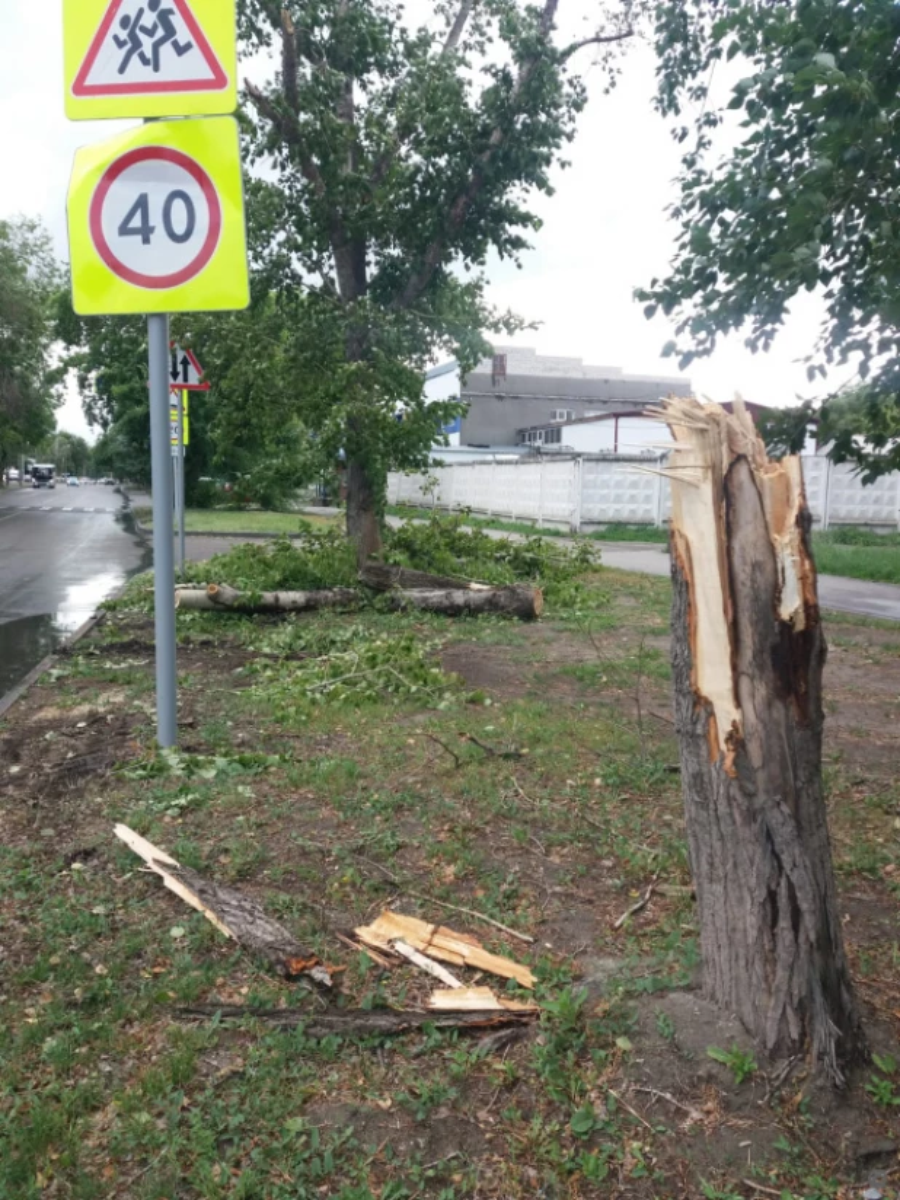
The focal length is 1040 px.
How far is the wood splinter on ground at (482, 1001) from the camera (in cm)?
295.5
